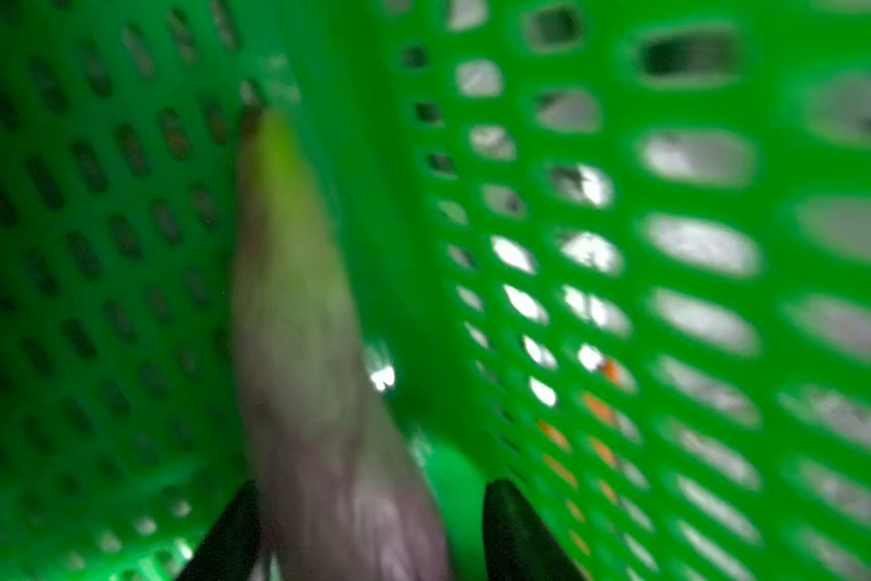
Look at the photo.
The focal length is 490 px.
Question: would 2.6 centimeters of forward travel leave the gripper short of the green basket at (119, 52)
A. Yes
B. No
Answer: B

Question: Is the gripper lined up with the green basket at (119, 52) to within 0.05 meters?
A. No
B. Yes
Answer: A

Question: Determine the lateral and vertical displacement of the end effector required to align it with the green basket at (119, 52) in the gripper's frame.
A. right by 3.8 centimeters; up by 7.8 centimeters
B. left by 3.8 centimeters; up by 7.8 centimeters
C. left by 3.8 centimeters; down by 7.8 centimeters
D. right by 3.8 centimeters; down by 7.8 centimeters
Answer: B

